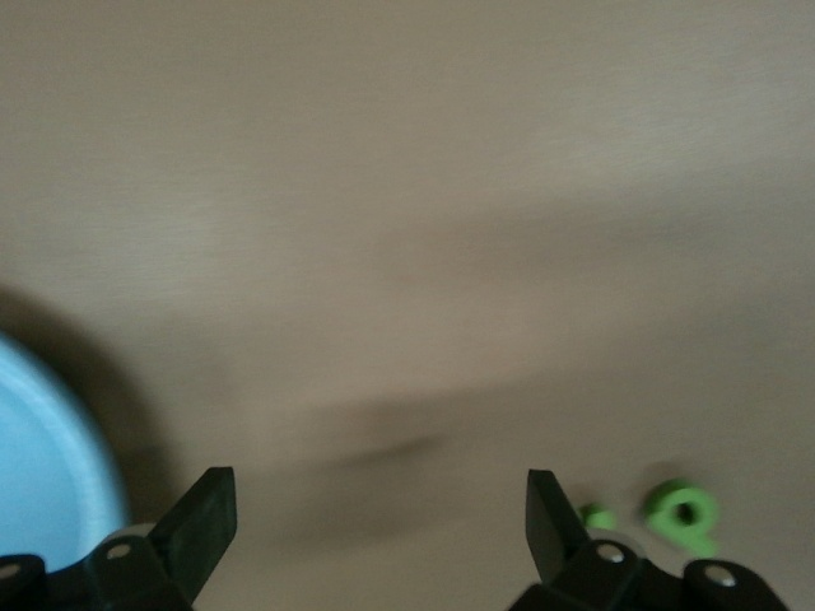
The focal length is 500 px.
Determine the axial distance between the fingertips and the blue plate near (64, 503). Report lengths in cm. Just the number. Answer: 3.9
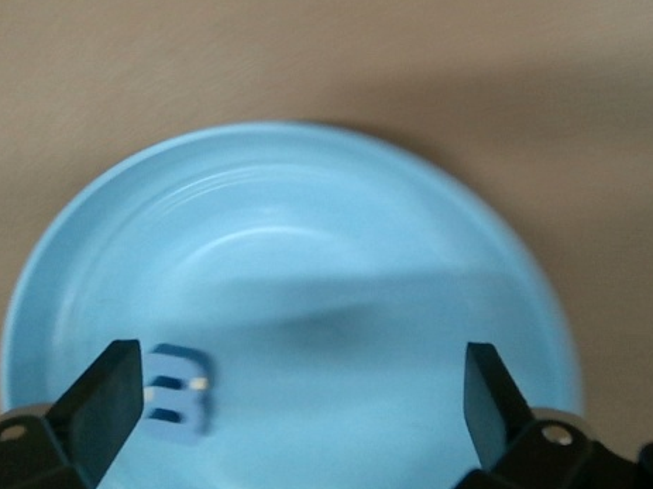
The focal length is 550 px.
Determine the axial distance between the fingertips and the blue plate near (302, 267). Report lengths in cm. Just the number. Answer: 4.0
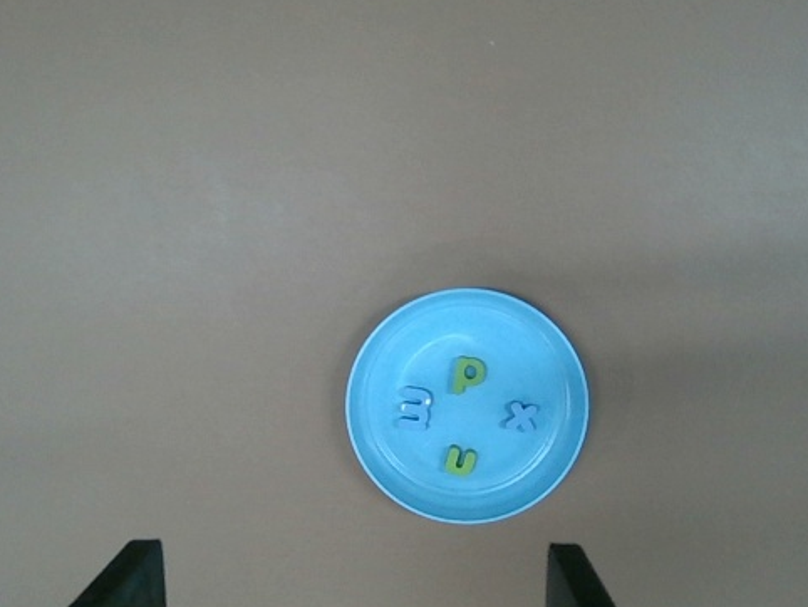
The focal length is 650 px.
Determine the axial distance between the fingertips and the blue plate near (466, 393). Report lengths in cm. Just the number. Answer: 39.3
